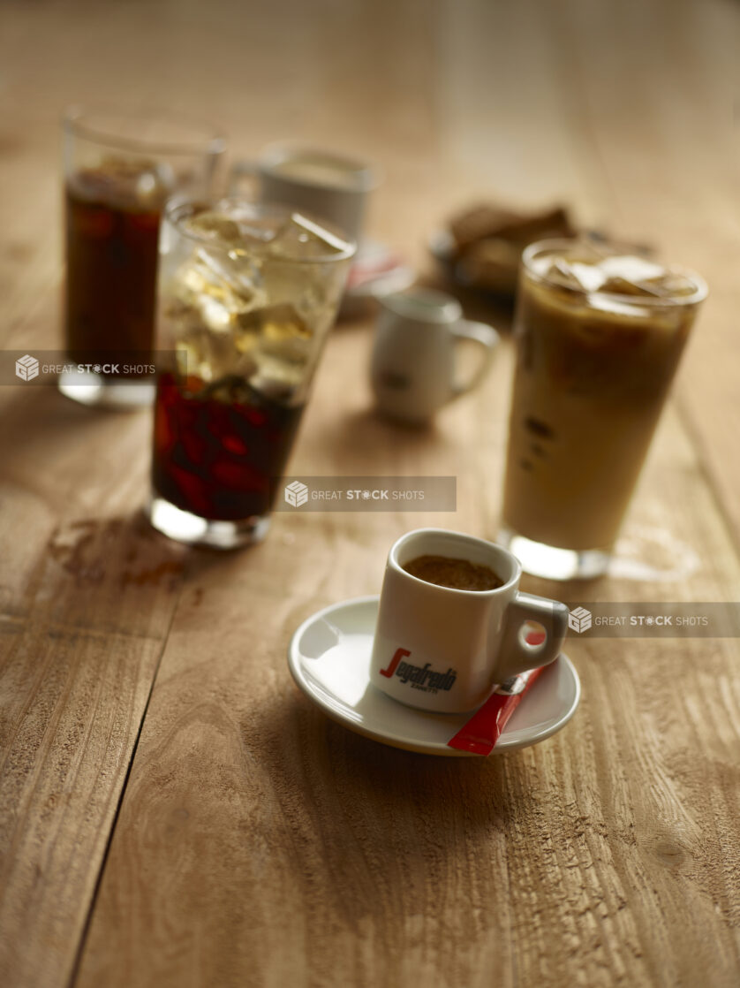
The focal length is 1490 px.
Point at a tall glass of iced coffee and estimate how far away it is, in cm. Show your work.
Pixel: (588, 397)
Endpoints: (549, 575), (618, 252)
Apparent size = sqrt((618 - 549)^2 + (575 - 252)^2) = 330 px
Physical size: about 15.5 cm
Distance from the camera = focal length * physical size / apparent size = 1490 * 15.5 / 330 = 70.0 cm
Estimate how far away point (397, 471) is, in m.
0.814
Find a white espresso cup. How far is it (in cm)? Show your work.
Pixel: (456, 627)
Endpoints: (374, 645), (563, 604)
Apparent size = sqrt((563 - 374)^2 + (645 - 604)^2) = 193 px
Physical size: about 7.6 cm
Distance from the camera = focal length * physical size / apparent size = 1490 * 7.6 / 193 = 58.7 cm
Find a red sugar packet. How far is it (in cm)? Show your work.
Pixel: (494, 715)
Endpoints: (462, 750), (540, 666)
Apparent size = sqrt((540 - 462)^2 + (750 - 666)^2) = 115 px
Physical size: about 4.5 cm
Distance from the camera = focal length * physical size / apparent size = 1490 * 4.5 / 115 = 58.3 cm
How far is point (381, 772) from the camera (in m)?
0.575
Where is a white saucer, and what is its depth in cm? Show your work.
Pixel: (391, 720)
Endpoints: (288, 657), (562, 726)
Apparent size = sqrt((562 - 288)^2 + (726 - 657)^2) = 283 px
Physical size: about 11.2 cm
Distance from the camera = focal length * physical size / apparent size = 1490 * 11.2 / 283 = 59.0 cm
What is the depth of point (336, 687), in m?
0.589
